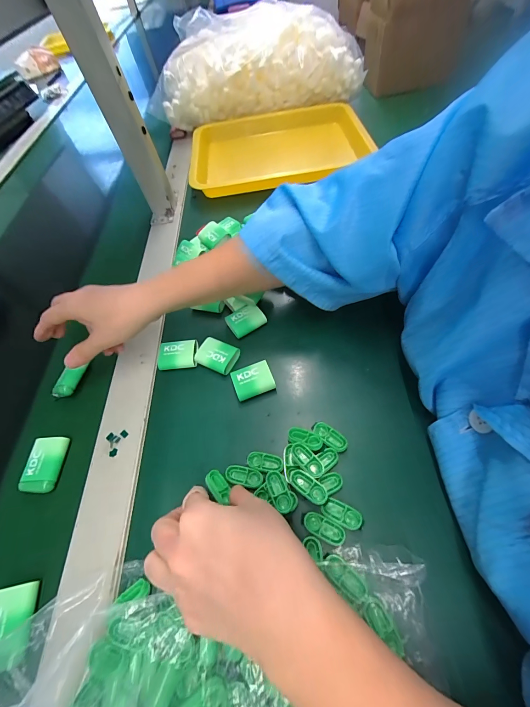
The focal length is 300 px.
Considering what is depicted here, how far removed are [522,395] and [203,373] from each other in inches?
11.36

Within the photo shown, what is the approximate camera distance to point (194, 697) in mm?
196

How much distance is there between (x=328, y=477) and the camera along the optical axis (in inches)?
10.42

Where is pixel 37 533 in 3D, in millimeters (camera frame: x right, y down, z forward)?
(-225, 177, 303)

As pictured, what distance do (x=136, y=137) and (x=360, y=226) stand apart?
15.23 inches

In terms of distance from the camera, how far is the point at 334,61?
1.871 ft

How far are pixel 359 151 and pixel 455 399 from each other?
2.399 ft

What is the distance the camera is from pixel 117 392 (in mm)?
344

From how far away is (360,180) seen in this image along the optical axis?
24.3 centimetres

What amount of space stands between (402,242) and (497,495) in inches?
7.71

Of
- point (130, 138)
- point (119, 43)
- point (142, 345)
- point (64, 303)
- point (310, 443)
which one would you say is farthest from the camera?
point (119, 43)

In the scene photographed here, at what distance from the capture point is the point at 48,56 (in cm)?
108.6

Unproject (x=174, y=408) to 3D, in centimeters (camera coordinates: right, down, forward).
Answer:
(-9.9, 6.0, 32.9)

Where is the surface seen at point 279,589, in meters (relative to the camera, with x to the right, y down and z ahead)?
(0.007, 0.122, 0.157)

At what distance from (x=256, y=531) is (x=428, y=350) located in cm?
20.8

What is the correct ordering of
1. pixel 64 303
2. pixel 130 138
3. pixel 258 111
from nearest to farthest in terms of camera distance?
pixel 64 303
pixel 130 138
pixel 258 111

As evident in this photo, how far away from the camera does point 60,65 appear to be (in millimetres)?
1121

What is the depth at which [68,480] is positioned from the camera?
1.078ft

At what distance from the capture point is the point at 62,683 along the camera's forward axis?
0.200m

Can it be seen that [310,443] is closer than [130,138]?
Yes

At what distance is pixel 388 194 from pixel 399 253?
0.046 metres

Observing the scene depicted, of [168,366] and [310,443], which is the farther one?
[168,366]
